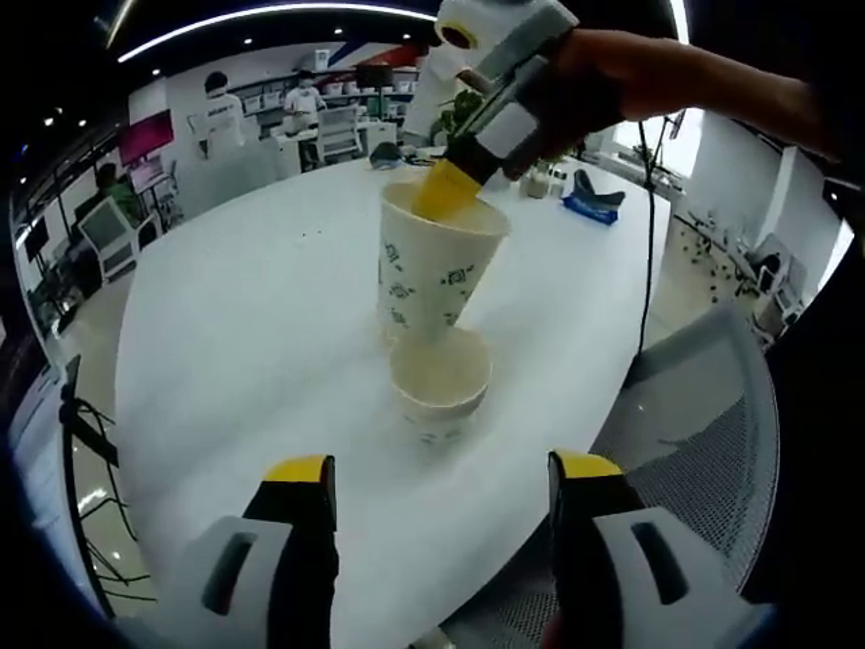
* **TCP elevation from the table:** 14 cm.
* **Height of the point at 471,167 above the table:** 22 cm.
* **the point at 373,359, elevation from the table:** 0 cm.
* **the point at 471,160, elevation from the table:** 23 cm.
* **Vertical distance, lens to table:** 26 cm.
